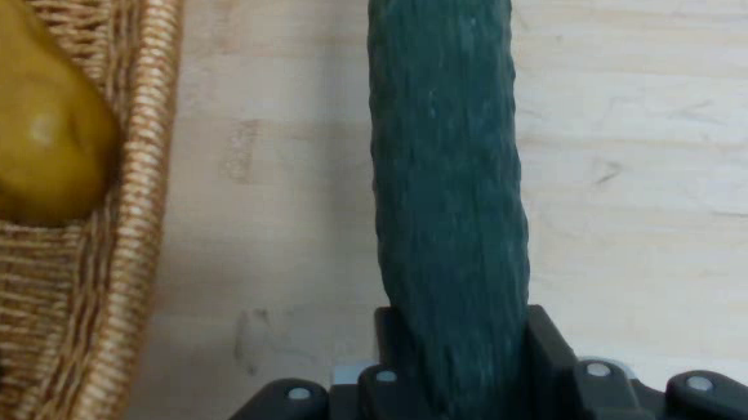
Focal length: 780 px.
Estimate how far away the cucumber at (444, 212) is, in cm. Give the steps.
Real size ≈ 3.4 cm
Opposite edges: (376, 217), (523, 207)
Size in pixels = sqrt((523 - 376)^2 + (217 - 207)^2) = 147 px
Depth = focal length * real size / size in pixels = 780 * 3.4 / 147 = 18.0 cm
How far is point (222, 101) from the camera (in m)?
0.283
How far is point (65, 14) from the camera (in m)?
0.285
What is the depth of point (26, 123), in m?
0.215
